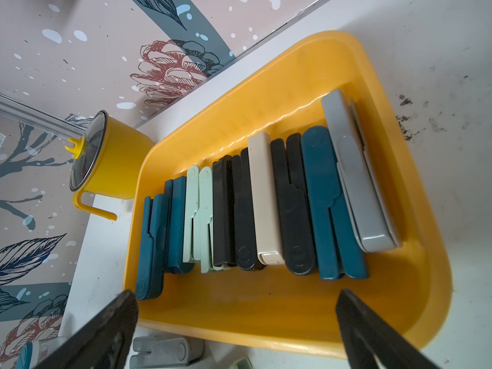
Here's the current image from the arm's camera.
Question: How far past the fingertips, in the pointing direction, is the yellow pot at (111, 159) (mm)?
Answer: 320 millimeters

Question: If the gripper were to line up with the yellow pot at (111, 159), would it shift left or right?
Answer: left

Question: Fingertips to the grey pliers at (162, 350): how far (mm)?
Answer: 261 millimeters

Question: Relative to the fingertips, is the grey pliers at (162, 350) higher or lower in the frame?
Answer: lower

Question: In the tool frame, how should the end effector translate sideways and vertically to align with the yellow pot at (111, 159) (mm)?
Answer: left: 249 millimeters / down: 58 millimeters

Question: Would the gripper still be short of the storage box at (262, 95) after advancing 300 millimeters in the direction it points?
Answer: no

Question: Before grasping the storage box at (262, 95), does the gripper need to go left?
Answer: no

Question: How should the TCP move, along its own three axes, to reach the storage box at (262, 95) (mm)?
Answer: right: 30 millimeters / up: 63 millimeters / forward: 210 millimeters

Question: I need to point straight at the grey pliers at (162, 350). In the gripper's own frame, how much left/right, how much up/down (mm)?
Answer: left: 99 millimeters / down: 223 millimeters

